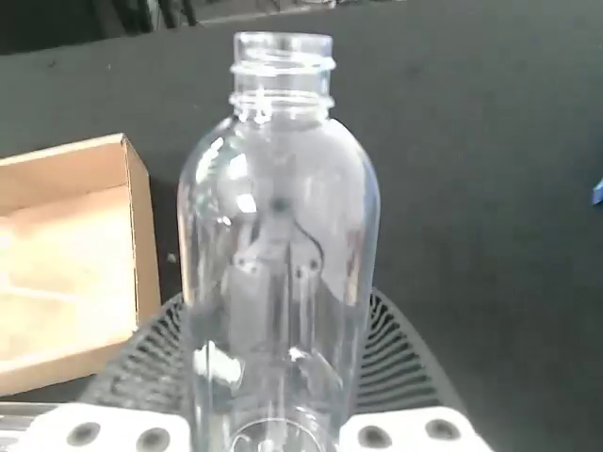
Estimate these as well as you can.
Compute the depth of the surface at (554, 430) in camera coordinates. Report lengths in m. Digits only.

0.237

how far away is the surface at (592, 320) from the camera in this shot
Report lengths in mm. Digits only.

259

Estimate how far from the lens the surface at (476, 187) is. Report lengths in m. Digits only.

0.308

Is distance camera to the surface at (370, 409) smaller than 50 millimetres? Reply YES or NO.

NO.

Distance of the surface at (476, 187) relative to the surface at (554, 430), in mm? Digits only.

158

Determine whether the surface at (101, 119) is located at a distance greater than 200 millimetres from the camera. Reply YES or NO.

YES.

